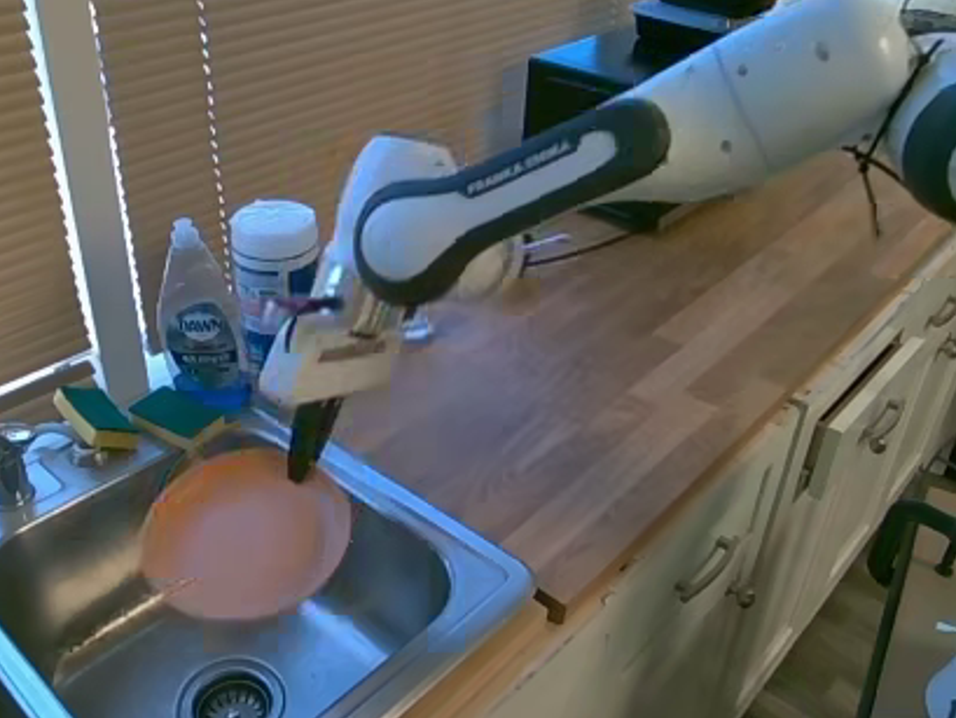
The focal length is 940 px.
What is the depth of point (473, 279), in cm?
77.3
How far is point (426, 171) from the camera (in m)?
0.84
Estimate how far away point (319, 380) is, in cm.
86.1
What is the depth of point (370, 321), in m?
0.88
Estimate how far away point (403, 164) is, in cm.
83.4
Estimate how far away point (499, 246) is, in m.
0.79
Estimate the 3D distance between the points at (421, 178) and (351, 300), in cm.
16.2
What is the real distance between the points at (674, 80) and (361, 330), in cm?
35.2
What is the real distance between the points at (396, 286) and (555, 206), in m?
0.14
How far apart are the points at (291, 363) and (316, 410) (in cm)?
9.9
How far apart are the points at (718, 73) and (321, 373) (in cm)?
41.4
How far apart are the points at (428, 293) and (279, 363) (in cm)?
16.4
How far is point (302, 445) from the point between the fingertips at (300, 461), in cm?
2.4
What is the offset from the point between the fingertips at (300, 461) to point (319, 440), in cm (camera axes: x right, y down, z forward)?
1.9, -2.3, -1.1
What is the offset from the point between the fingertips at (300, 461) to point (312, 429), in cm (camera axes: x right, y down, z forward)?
1.3, -3.6, -2.6
